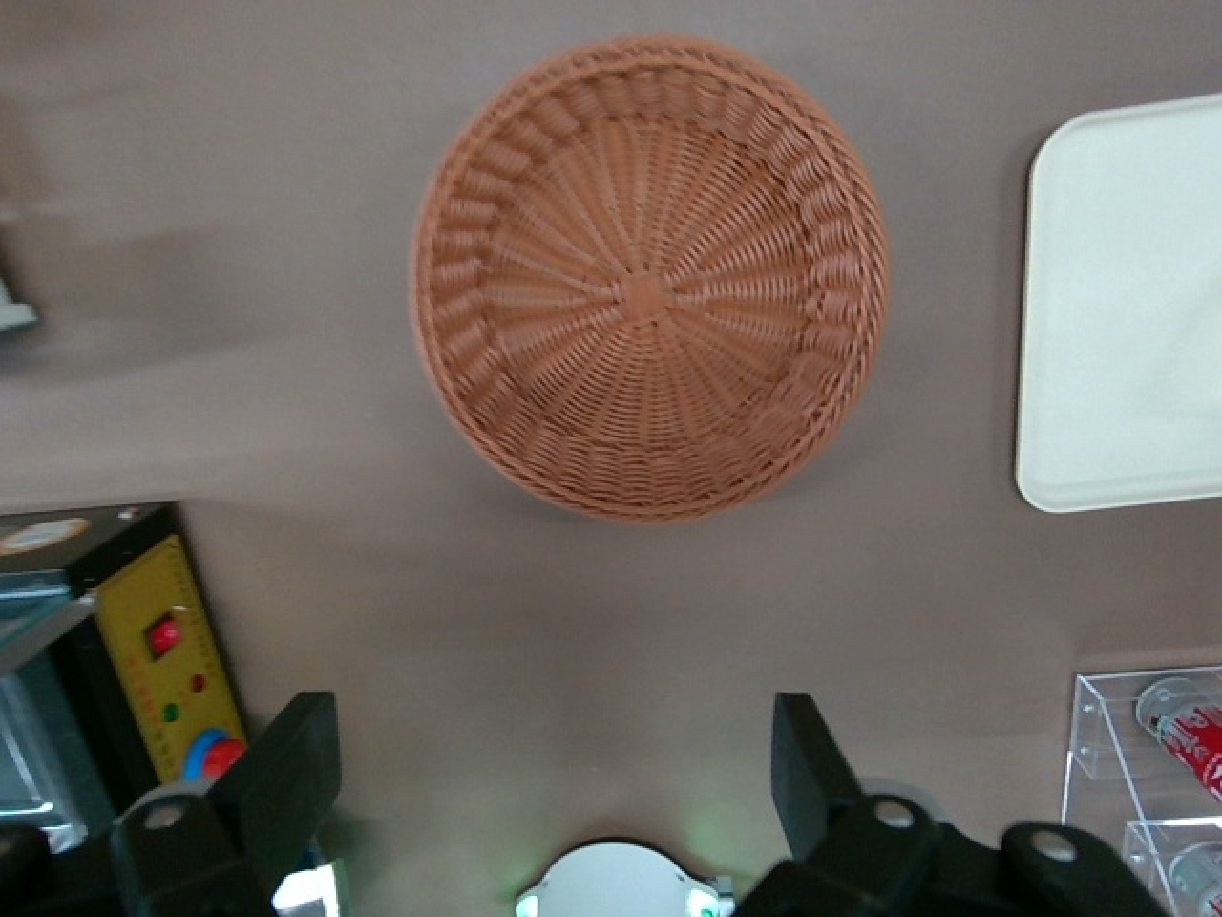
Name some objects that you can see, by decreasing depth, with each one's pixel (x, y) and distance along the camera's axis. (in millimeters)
clear plastic organizer: [1123, 788]; 628 mm
white plastic tray: [1121, 384]; 513 mm
black and yellow box: [113, 671]; 498 mm
round wicker basket: [652, 272]; 497 mm

